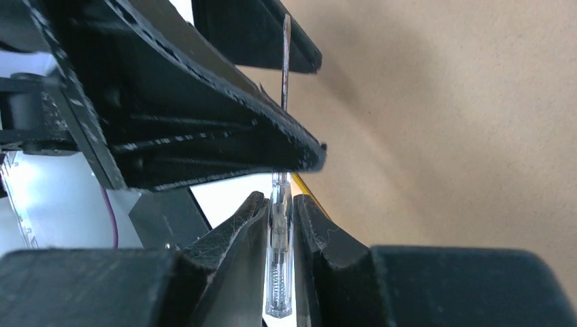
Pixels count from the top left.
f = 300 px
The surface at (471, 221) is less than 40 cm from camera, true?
Yes.
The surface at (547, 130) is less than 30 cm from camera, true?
Yes.
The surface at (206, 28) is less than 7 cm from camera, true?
No.
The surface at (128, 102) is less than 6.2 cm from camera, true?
No.
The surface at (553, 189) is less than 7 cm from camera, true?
No.
